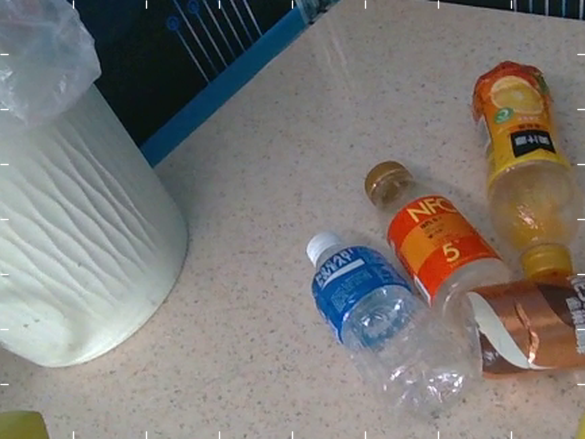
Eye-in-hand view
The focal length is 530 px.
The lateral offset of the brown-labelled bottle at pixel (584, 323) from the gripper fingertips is 158 millimeters to the right.
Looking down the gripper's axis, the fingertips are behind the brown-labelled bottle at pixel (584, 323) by 179 millimeters.
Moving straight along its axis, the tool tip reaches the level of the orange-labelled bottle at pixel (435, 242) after 255 millimeters.
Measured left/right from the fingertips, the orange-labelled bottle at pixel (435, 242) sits 89 millimeters to the right.
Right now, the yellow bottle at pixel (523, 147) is 347 millimeters from the gripper tips.
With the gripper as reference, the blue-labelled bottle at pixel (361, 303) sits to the right.
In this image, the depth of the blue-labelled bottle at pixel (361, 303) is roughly 352 millimeters.
